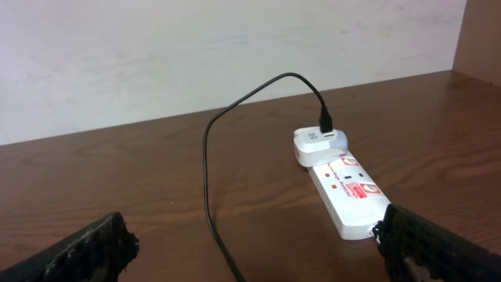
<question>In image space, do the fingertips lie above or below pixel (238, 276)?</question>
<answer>above</answer>
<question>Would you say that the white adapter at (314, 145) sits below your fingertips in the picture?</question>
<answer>no</answer>
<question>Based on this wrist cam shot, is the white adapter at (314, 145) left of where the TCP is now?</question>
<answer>no</answer>
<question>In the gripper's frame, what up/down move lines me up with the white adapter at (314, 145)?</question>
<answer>7.3 cm down</answer>
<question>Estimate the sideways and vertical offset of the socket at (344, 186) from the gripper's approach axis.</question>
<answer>11.2 cm to the right, 10.2 cm down</answer>
